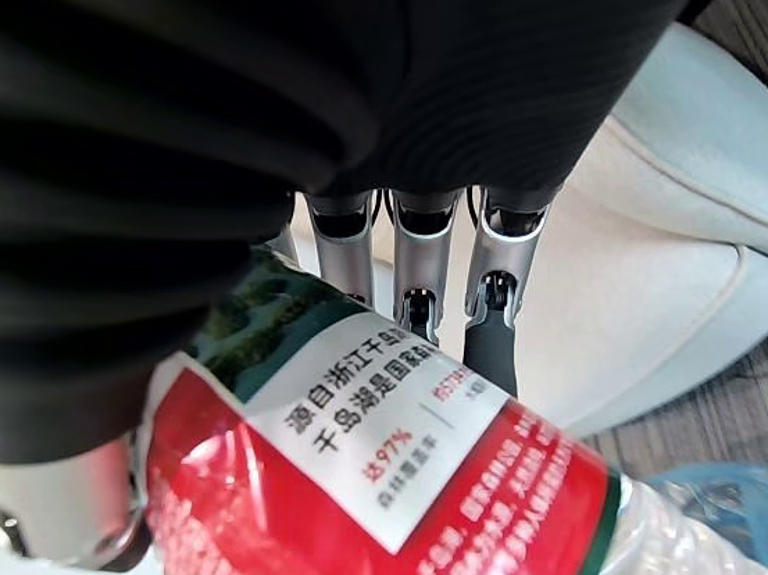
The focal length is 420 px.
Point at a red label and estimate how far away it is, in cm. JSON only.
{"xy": [271, 565], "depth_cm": 6.4}
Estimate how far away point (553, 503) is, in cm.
6.8
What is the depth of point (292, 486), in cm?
6.7
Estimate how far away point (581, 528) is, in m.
0.067
